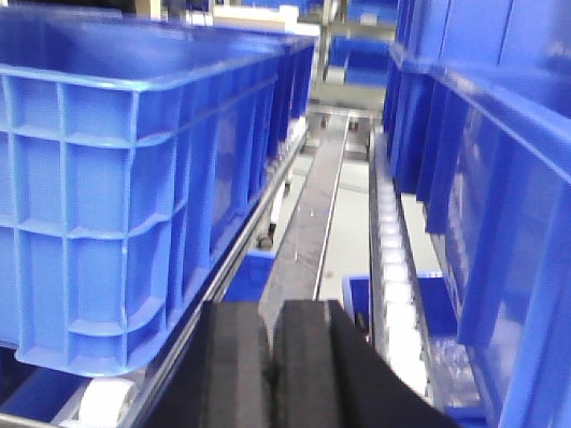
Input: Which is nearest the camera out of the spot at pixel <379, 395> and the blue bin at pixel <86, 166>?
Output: The spot at pixel <379, 395>
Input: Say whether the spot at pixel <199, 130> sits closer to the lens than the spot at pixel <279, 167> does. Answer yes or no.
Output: Yes
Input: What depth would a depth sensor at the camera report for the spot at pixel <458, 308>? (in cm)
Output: 41.1 centimetres
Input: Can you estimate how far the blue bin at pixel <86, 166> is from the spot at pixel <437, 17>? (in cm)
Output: 49.4 centimetres
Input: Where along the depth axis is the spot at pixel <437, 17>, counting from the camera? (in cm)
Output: 61.1 centimetres
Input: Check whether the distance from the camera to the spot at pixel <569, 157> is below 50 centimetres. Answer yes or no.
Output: Yes
